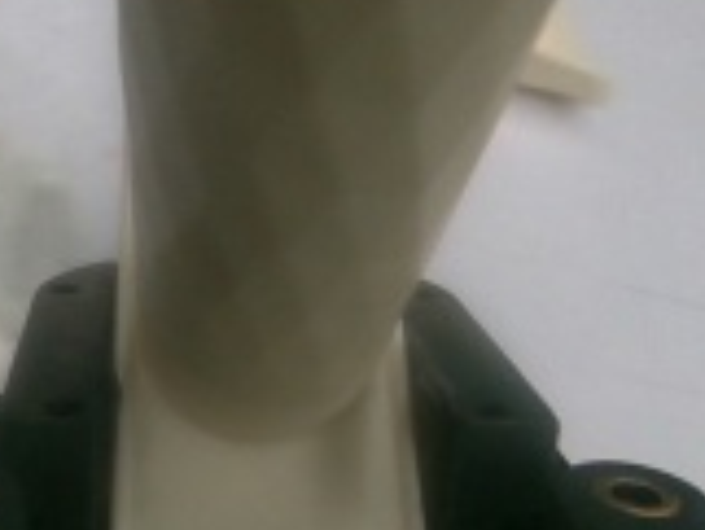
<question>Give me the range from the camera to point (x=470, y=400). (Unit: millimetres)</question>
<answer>85 millimetres</answer>
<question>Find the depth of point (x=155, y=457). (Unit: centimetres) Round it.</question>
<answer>8 centimetres</answer>
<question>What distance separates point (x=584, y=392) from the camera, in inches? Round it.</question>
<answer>11 inches</answer>
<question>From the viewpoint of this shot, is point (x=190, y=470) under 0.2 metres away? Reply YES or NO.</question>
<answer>YES</answer>
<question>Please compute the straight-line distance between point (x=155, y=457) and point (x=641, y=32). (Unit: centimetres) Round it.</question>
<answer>33 centimetres</answer>
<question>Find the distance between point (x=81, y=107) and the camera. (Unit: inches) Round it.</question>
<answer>9 inches</answer>
